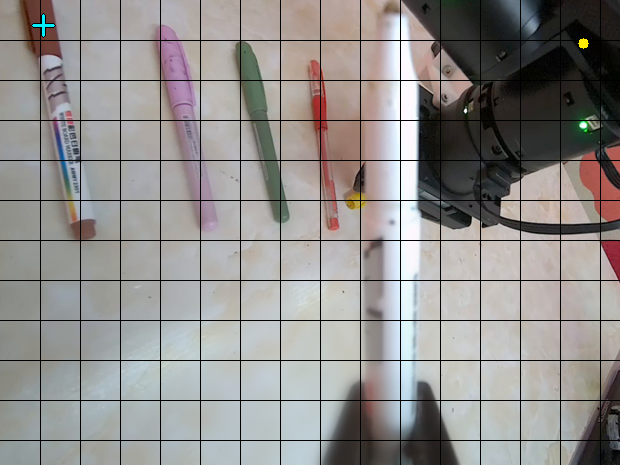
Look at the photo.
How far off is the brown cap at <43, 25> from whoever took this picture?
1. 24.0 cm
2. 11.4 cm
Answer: 1.
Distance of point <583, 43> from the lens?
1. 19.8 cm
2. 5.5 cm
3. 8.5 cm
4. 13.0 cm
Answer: 4.
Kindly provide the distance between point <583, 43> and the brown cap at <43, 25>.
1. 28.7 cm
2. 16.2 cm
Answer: 1.
